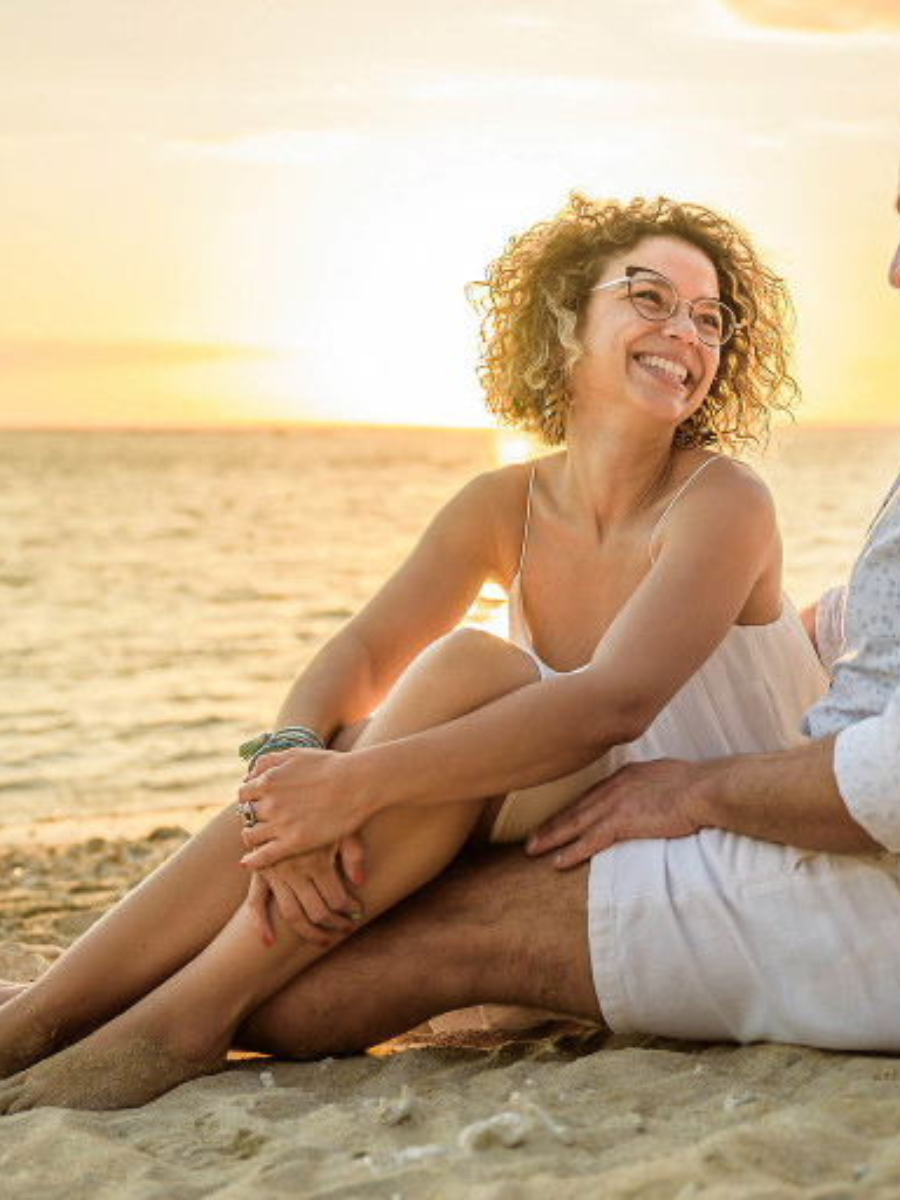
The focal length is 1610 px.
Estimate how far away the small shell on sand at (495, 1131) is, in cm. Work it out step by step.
Endpoints: (459, 1135), (532, 1129)
Actual size: about 12.2 cm
Apparent size = sqrt((532 - 459)^2 + (1135 - 1129)^2) = 73 px
Distance = focal length * actual size / apparent size = 1610 * 12.2 / 73 = 269.1 cm
